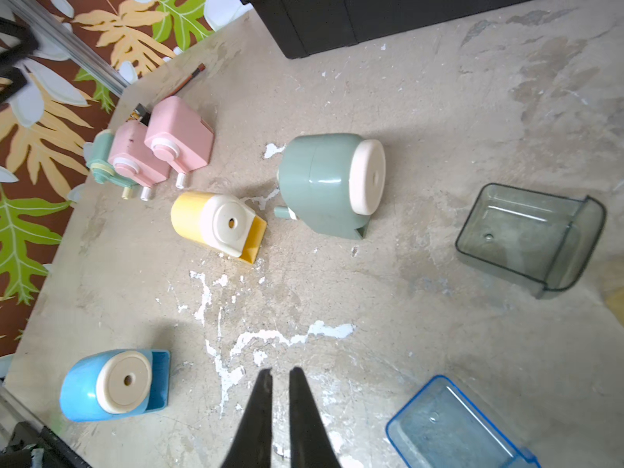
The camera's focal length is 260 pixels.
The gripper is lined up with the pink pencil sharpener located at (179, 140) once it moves 0.134 meters left and 0.035 meters up.
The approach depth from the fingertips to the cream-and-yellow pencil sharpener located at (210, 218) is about 0.142 meters.
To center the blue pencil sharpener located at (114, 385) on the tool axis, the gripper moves 0.147 meters left and 0.129 meters down.
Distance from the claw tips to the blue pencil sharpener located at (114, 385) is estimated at 0.215 meters.
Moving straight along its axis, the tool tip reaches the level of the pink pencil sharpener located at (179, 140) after 0.301 meters.
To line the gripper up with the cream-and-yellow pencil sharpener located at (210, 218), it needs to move 0.059 meters left.
